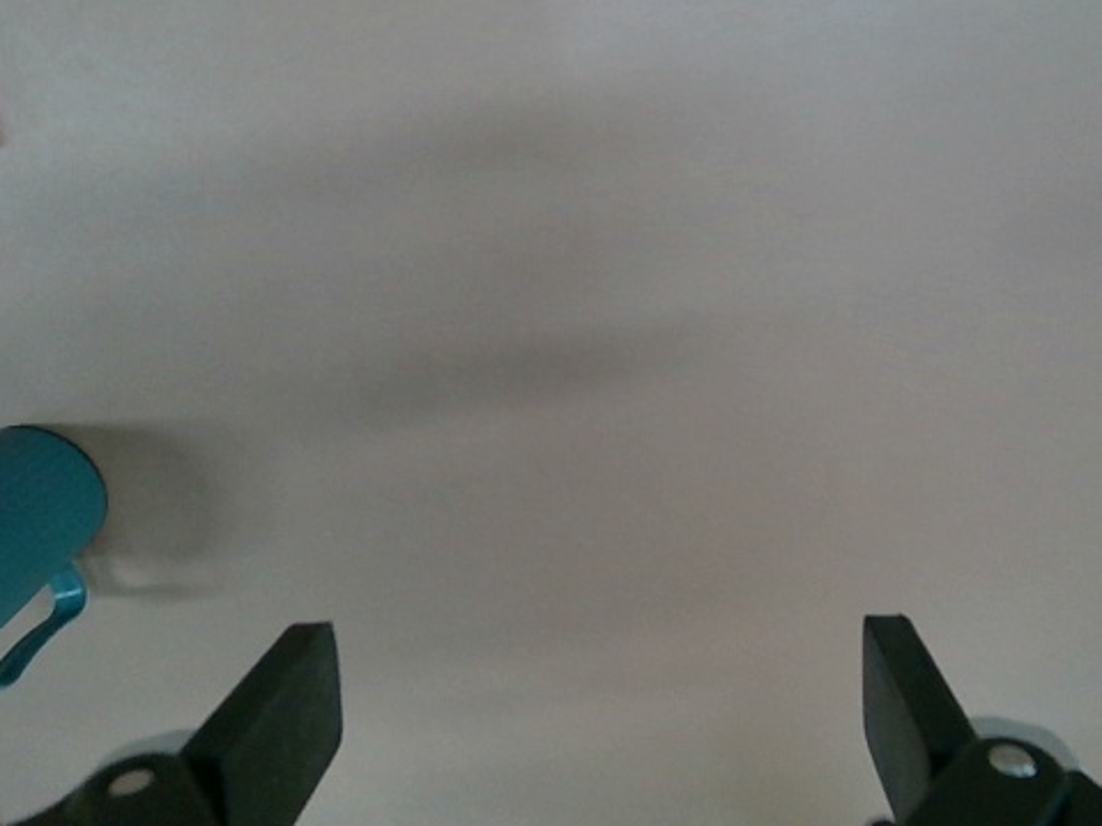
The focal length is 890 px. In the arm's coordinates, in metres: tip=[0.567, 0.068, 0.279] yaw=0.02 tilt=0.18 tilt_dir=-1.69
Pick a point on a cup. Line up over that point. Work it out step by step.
Cup: pixel (14, 502)
Where the gripper would land: (647, 267)
Error right in the picture ~ -0.292 m
Error up in the picture ~ -0.096 m
Picture right, in the arm's axes = (cos(yaw), sin(yaw)) = (cos(0.02), sin(0.02)) = (1.000, 0.020)
Picture up, in the arm's axes = (-sin(yaw), cos(yaw)) = (-0.020, 1.000)
Move = error right * picture right + error up * picture up = -0.292 * (1.000, 0.020) + (-0.096) * (-0.020, 1.000) = (-0.290, -0.102) m
Goal = tip + move = (0.567, 0.068) + (-0.290, -0.102) = (0.277, -0.034) m
Distance to move = sqrt((-0.290)**2 + (-0.102)**2) = 0.307 m
Lined up before moving (within 0.02 m)? 0.307 >= 0.02, so no
